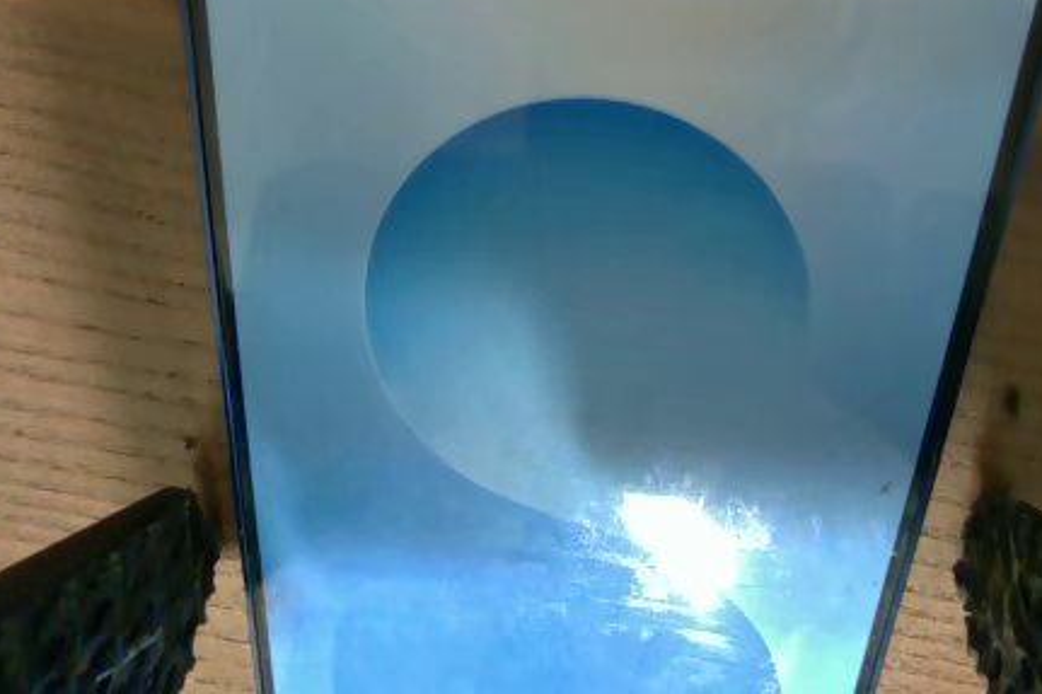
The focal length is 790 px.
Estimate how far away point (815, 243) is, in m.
0.082
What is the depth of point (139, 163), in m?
0.084
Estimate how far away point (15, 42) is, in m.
0.080
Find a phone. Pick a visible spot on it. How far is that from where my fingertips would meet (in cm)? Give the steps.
Where the fingertips would meet: pixel (587, 538), depth ~ 9.5 cm
Phone: pixel (620, 64), depth ~ 7.5 cm
Forward = object depth - fingertip depth = 7.5 - 9.5 = -2.0 cm
Right of the fingertips ~ 0.3 cm
Down from the fingertips ~ -5.2 cm
Straight-line distance = sqrt(forward**2 + right**2 + down**2) = sqrt((-2.0)**2 + 0.3**2 + (-5.2)**2) = 5.6 cm
